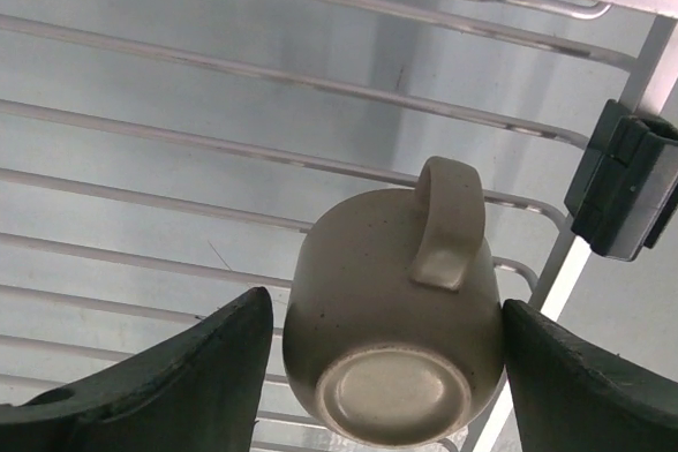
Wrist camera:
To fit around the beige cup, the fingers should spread six centimetres.
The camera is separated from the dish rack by twenty centimetres.
